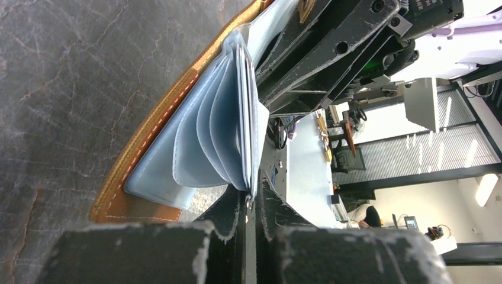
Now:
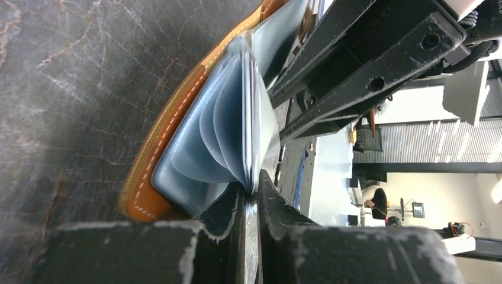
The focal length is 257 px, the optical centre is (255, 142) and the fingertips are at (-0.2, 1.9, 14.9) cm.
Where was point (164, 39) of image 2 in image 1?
[126, 76]
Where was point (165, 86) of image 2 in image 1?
[128, 112]
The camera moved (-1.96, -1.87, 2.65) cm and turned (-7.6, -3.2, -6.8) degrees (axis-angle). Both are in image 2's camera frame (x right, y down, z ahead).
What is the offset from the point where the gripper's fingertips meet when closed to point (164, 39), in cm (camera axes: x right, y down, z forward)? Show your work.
In image 1: (126, 76)
Lens distortion: small, but the point shifts too little to triangulate reliably
Depth by eye ≈ 13.2 cm
Right of the camera = (x − centre x) × depth / focal length = (164 − 255) × 13.2 / 257 = -4.7 cm
Down from the camera = (y − centre y) × depth / focal length = (39 − 142) × 13.2 / 257 = -5.3 cm
From the fingertips = (right, down, depth) − fingertips = (-4.7, -5.3, 13.2) − (-0.2, 1.9, 14.9) = (-4.5, -7.2, -1.7) cm
Would closing now pinch that exact spot? no
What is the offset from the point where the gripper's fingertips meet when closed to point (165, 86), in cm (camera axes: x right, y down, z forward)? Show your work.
In image 1: (128, 112)
Lens distortion: small
Corrected for the turn = (128, 112) rotated by (7.6, 3.2, 6.8) degrees = (149, 64)
Disparity in y = 64 − 86 = -22 px
Pixels from centre = 64 − 142 = -78 px
Depth = (focal length × move down − pixels from centre × move ahead) / disparity = (257 × (-1.87) − (-78) × 2.65) / (-22) = (-480.59 − (-206.7)) / (-22) = -273.89 / (-22) = 12.4 cm
Right of the camera = (x − centre x) × depth / focal length = (165 − 255) × 12.4 / 257 = -4.3 cm
Down from the camera = (y − centre y) × depth / focal length = (86 − 142) × 12.4 / 257 = -2.7 cm
From the fingertips = (right, down, depth) − fingertips = (-4.3, -2.7, 12.4) − (-0.2, 1.9, 14.9) = (-4.1, -4.6, -2.5) cm
Would closing now pinch that exact spot? no
